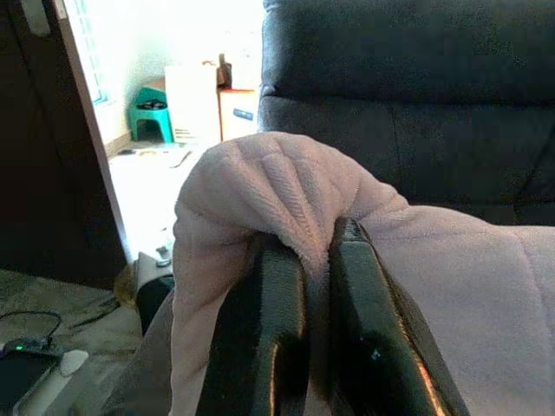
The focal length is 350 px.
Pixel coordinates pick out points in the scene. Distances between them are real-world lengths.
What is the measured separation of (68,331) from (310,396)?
4.320 feet

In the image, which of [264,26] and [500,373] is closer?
[500,373]

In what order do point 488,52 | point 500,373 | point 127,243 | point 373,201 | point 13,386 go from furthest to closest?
point 127,243, point 488,52, point 13,386, point 373,201, point 500,373

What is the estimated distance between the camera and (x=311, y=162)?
8.6cm

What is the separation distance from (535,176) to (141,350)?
749mm

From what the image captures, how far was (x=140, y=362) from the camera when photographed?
1.192 feet

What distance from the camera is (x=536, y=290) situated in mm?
98

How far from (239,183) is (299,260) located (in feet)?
0.073

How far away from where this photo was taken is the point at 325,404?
7.2 centimetres

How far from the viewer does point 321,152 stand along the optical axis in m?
0.094

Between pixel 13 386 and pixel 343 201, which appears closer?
pixel 343 201

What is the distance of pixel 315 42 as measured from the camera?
2.223 feet

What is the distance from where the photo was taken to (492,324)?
0.096 meters

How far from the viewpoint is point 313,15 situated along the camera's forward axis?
0.667 meters

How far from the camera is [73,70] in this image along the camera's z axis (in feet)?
2.918

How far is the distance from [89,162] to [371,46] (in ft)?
2.707

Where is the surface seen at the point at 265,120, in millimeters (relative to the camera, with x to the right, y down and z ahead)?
(-33, -190, 759)

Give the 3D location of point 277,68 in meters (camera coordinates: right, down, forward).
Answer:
(-0.007, -0.287, 0.719)

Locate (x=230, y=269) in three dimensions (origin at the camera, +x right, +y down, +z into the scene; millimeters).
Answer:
(-15, 17, 101)

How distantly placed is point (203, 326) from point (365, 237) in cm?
5.7

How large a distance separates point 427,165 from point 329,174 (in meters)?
0.658

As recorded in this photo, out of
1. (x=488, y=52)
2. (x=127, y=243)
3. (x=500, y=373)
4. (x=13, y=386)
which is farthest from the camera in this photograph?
(x=127, y=243)

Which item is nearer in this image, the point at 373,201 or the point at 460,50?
the point at 373,201
